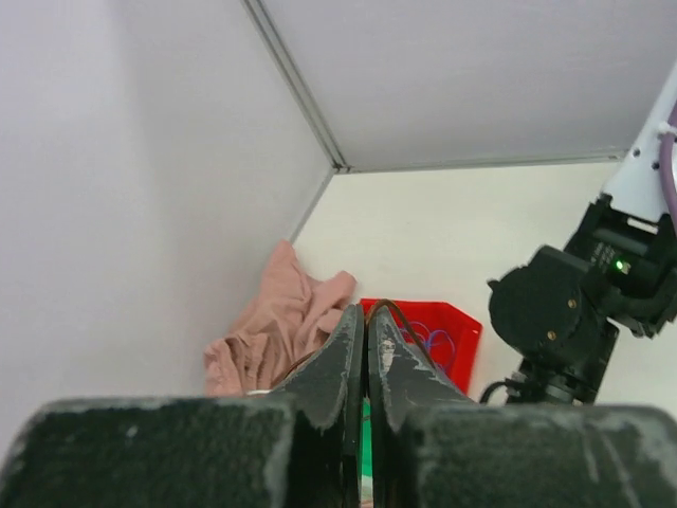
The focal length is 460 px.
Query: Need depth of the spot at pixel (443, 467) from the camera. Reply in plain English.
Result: That's 3.0 centimetres.
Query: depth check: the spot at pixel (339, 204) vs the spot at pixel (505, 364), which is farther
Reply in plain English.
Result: The spot at pixel (339, 204), I'd say.
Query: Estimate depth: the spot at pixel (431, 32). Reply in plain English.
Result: I'd say 80.5 centimetres.
